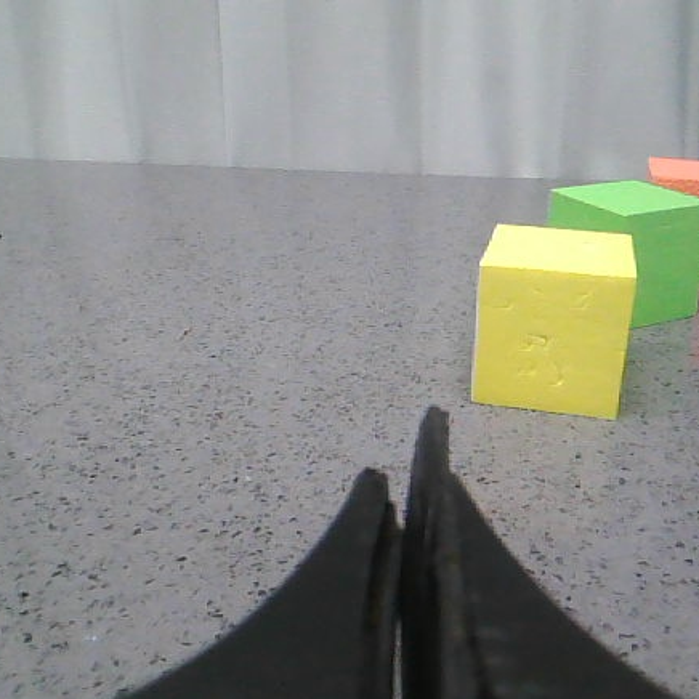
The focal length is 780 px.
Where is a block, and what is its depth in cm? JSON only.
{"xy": [555, 287], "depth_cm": 30.3}
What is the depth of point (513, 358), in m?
0.319
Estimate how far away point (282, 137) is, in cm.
74.3
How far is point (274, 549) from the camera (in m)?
0.242
